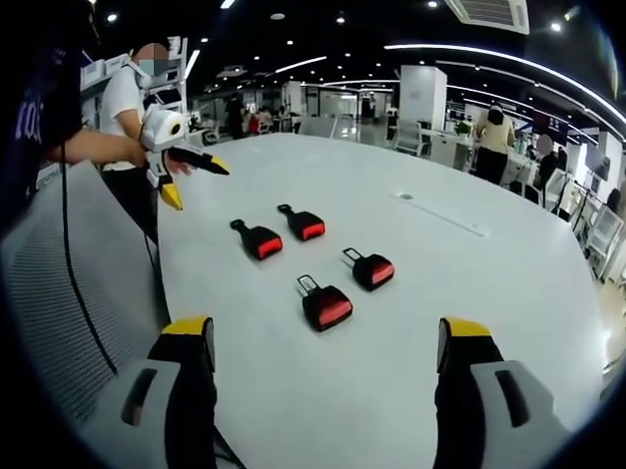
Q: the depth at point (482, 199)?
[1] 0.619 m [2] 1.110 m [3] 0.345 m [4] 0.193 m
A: [1] 0.619 m
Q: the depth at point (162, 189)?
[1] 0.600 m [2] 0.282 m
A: [2] 0.282 m
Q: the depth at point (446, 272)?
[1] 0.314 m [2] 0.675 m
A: [1] 0.314 m
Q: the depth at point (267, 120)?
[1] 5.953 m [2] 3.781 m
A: [2] 3.781 m
